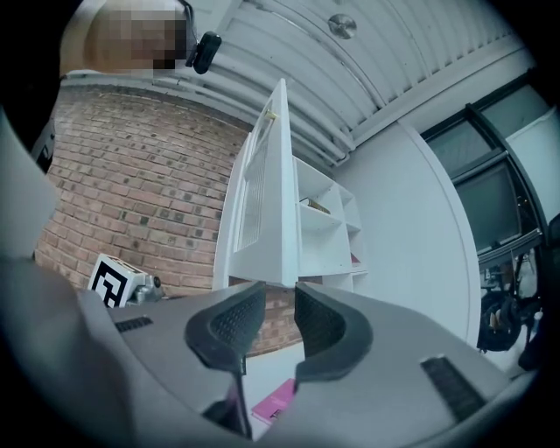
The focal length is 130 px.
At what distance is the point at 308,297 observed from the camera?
8.5 cm

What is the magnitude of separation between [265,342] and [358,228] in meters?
0.980

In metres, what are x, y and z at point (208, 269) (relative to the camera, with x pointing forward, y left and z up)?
(0.570, 0.351, -0.240)

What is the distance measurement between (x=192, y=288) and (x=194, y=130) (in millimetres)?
994

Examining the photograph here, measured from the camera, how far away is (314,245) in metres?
0.931

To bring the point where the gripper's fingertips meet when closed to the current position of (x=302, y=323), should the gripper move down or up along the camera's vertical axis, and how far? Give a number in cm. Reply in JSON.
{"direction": "down", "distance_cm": 2.6}

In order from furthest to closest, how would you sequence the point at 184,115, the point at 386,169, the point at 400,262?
the point at 386,169 > the point at 400,262 > the point at 184,115

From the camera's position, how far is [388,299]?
2.703 ft

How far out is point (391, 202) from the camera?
1018mm

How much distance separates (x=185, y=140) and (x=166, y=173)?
0.289 m

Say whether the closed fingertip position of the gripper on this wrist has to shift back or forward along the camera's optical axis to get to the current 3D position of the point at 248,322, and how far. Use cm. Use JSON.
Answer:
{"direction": "back", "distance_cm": 2.6}

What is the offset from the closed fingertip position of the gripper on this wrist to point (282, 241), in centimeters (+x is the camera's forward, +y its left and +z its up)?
(2.7, -0.8, 3.2)

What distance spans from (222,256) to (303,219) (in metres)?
0.507

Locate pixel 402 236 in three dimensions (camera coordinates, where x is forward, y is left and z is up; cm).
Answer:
(88.2, -102.6, -13.9)

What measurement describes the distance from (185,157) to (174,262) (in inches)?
23.76

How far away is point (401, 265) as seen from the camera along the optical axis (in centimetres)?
83.6

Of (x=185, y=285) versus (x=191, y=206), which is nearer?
(x=185, y=285)

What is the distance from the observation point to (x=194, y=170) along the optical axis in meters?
0.670

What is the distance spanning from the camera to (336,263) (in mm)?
783

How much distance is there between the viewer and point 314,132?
112.3cm

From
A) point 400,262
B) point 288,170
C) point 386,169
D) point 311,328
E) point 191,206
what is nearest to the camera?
point 311,328

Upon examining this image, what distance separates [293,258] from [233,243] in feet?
0.908

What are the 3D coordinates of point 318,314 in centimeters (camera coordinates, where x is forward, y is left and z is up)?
(7.1, -2.4, -5.9)

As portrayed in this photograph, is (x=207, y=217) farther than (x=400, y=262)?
No

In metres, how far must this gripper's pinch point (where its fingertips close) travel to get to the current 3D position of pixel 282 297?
0.751

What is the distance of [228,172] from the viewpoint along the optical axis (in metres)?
0.800

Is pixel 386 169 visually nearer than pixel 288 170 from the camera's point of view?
No
